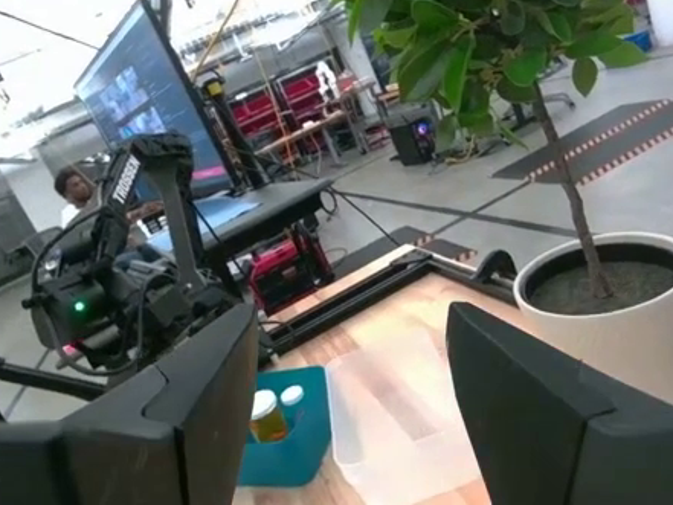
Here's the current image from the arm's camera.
Input: quick check: the plant pot near column 638, row 342 left or right of the tool tip
Answer in a sentence.
Output: That's right.
Input: gripper pushed 40 cm where it points... still short of the plant pot near column 638, row 342?
Output: No.
Input: Tell me whether the hand should shift up or down, as the wrist camera sees it, to point at the plant pot near column 638, row 342. Answer in a sentence.
Output: Move down in the image.
